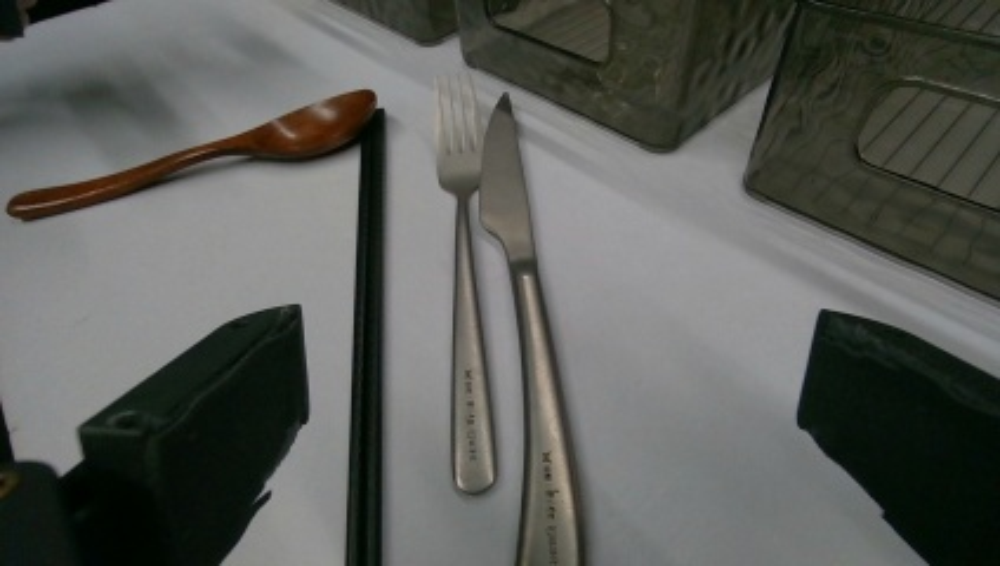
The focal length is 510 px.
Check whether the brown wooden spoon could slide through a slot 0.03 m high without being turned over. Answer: yep
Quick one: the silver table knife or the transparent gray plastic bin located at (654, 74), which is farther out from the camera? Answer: the transparent gray plastic bin
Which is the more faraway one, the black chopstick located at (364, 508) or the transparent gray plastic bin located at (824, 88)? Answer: the transparent gray plastic bin
